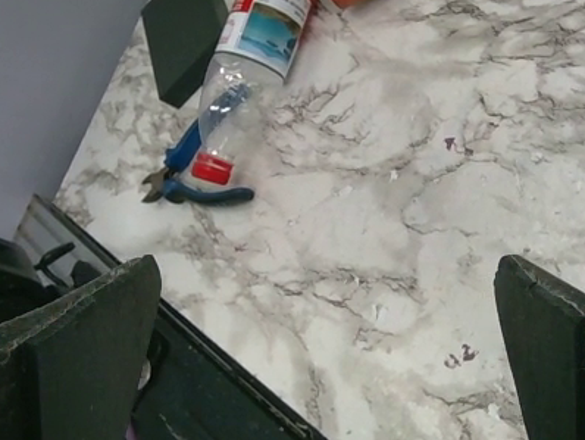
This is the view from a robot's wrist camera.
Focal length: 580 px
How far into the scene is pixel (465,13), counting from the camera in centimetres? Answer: 39.4 centimeters.
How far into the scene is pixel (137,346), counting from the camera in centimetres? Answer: 14.1 centimeters.
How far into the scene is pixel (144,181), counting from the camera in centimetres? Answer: 58.8 centimeters.
